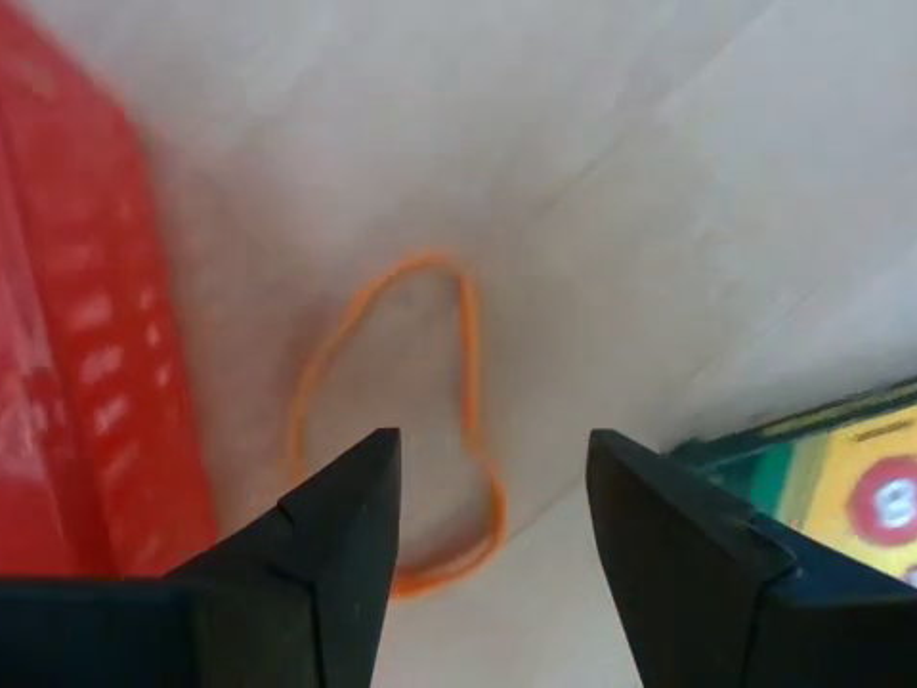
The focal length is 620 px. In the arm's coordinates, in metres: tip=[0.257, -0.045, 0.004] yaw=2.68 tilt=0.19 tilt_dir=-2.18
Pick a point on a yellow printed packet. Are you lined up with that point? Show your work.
Yellow printed packet: at (898, 501)
Where the gripper would land: (484, 434)
Gap right in the image ≈ 0.077 m
Gap up in the image ≈ -0.011 m
Image right, in the arm's axes = (cos(yaw), sin(yaw)) = (cos(2.68), sin(2.68)) = (-0.895, 0.445)
Image up, in the arm's axes = (-sin(yaw), cos(yaw)) = (-0.445, -0.895)
Move = gap right * image right + gap up * image up = 0.077 * (-0.895, 0.445) + (-0.011) * (-0.445, -0.895) = (-0.064, 0.044) m
Target = tip + move = (0.257, -0.045) + (-0.064, 0.044) = (0.193, -0.001) m
Distance to move = sqrt((-0.064)^2 + 0.044^2) = 0.078 m
Lined up (within 0.02 m)? 0.078 >= 0.02, so no
